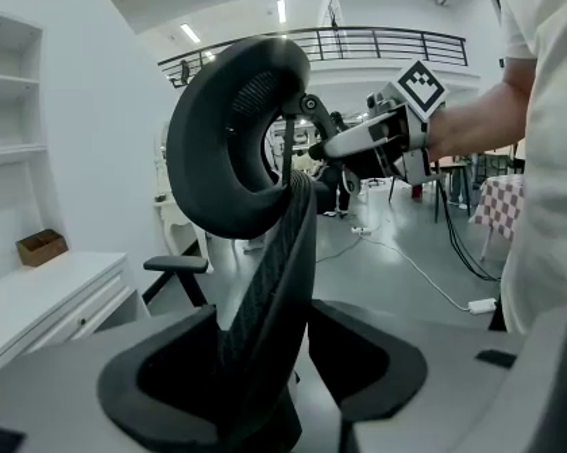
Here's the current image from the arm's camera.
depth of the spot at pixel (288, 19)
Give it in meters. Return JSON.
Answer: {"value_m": 4.6}
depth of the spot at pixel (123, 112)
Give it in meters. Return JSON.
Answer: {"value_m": 1.2}
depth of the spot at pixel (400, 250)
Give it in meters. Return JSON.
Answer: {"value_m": 2.0}
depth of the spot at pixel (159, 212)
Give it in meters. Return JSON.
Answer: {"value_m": 1.8}
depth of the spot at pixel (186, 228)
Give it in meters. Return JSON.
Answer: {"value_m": 2.3}
